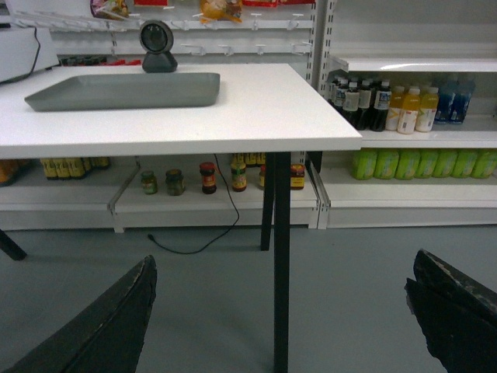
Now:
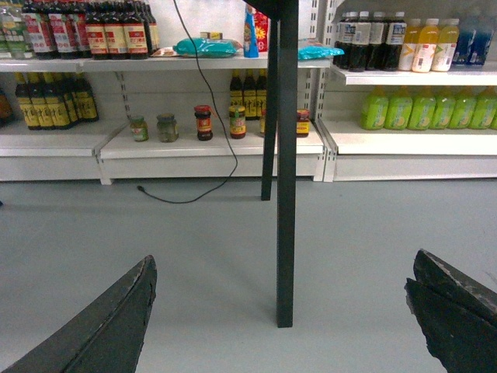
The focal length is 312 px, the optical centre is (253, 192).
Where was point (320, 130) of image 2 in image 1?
[314, 179]
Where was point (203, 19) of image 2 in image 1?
hidden
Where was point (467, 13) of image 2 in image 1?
[446, 79]
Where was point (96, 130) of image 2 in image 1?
[109, 179]
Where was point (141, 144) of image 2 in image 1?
[151, 197]
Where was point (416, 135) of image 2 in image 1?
[403, 184]
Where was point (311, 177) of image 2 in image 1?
[306, 225]
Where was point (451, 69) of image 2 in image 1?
[433, 128]
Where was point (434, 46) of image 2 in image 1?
[416, 112]
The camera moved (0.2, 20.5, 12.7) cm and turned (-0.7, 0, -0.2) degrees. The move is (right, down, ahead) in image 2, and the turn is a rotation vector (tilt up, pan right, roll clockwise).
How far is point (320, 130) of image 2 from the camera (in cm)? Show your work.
Same point in image 1: (314, 179)
Lens distortion: small
With the camera's turn undone = (314, 179) rotated by (0.7, 0, 0.2) degrees = (314, 175)
Parallax in y = 175 - 130 = 45 px
Pixels from centre = 175 - 192 = -17 px
Depth = (focal length * move down - pixels from centre * move ahead) / parallax = (312 * 20.5 - (-17) * 12.7) / 45 = (6396 - (-215.9)) / 45 = 6611.9 / 45 = 146.9 cm
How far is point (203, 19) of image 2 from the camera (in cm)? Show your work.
Same point in image 1: hidden, so can't triangulate
Depth by eye ≈ 136.5 cm
